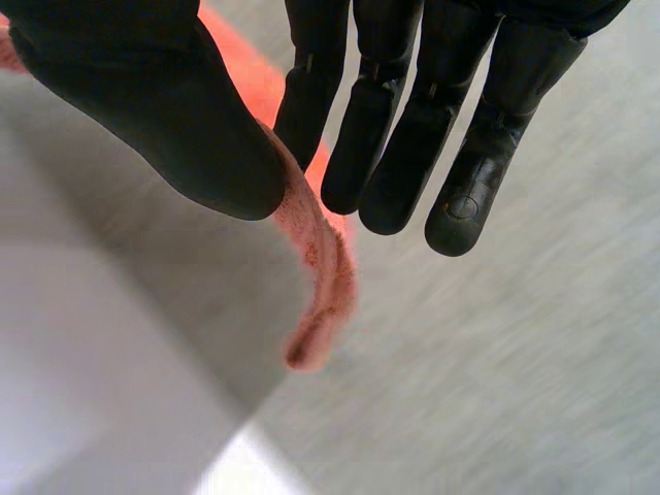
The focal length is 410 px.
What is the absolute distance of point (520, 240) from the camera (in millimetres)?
552

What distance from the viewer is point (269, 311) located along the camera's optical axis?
0.59 metres

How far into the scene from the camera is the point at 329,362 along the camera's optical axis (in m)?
0.58

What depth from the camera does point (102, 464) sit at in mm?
357

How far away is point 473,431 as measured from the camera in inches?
21.59

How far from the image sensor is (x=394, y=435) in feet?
1.84

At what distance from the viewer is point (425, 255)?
0.57 m

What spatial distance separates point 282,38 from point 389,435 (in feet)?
1.96

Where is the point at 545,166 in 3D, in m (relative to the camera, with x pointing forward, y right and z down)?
(0.552, 0.299, -0.106)

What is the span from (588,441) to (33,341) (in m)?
0.67

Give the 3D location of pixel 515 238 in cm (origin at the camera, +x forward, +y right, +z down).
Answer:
(55.3, 25.8, -0.7)

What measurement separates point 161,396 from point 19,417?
0.562ft

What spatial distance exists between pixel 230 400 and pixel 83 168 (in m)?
0.43

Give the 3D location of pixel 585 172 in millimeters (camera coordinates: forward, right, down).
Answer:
(545, 350, -97)

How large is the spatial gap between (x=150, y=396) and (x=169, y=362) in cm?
8.6

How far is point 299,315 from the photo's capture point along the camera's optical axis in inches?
23.09

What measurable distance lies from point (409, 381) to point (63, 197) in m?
0.60

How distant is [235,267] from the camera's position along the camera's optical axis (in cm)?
60.0
